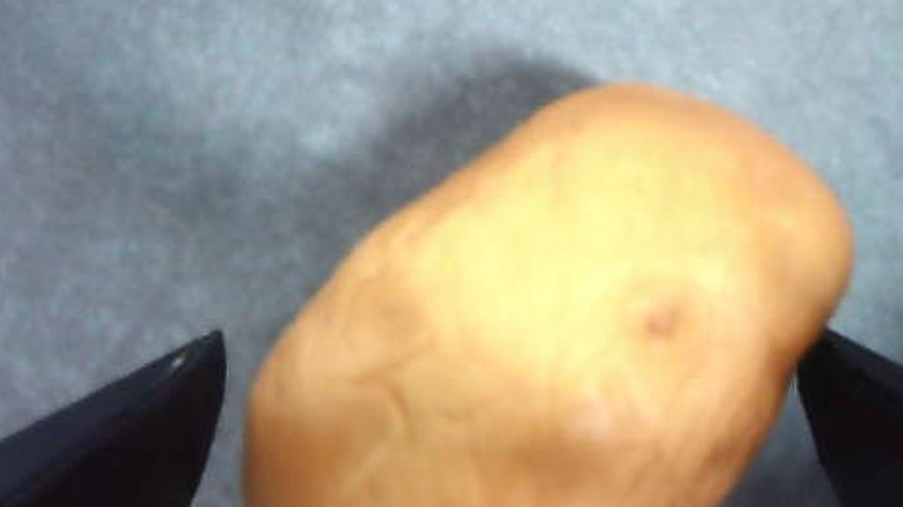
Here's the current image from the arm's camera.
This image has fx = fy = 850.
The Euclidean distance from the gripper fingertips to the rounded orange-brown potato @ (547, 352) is 0.028 m.
